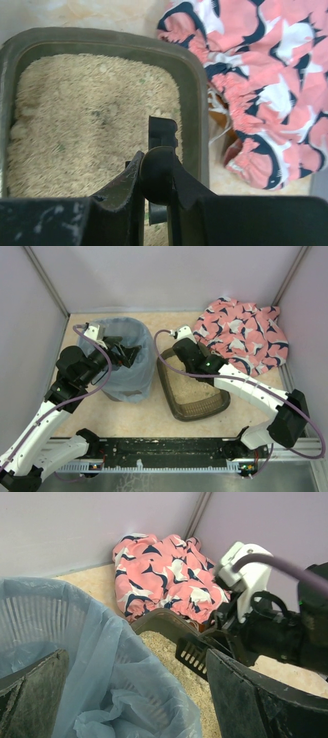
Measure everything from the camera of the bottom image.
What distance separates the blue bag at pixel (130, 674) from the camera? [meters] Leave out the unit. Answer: 0.230
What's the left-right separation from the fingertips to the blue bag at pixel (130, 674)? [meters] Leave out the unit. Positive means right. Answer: -0.006
